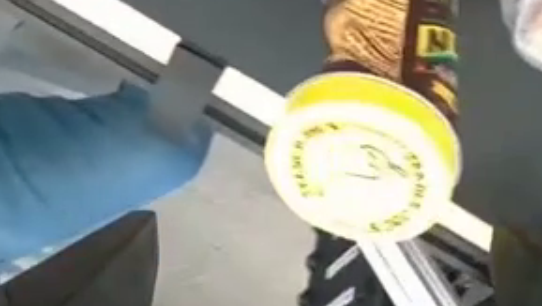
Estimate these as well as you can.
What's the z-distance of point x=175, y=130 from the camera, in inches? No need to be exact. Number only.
11
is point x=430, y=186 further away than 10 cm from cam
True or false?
True
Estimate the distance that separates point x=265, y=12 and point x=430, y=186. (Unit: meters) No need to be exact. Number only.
0.12
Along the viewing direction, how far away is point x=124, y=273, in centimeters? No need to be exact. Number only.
9
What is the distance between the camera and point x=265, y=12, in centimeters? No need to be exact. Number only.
24
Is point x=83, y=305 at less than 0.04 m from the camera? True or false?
False
